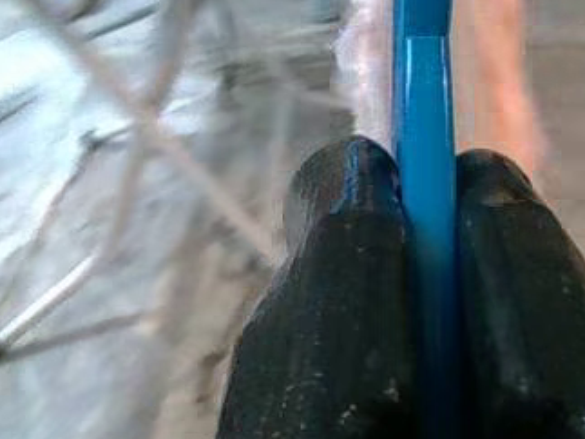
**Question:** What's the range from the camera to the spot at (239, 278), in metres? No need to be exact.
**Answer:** 1.19 m

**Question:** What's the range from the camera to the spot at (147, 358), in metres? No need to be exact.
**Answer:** 1.10 m

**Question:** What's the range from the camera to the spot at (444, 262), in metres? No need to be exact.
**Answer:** 0.08 m

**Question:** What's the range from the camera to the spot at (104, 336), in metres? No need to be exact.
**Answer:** 1.14 m

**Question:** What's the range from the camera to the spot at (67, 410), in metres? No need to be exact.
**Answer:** 1.05 m

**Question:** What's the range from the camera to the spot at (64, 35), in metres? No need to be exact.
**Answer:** 0.82 m

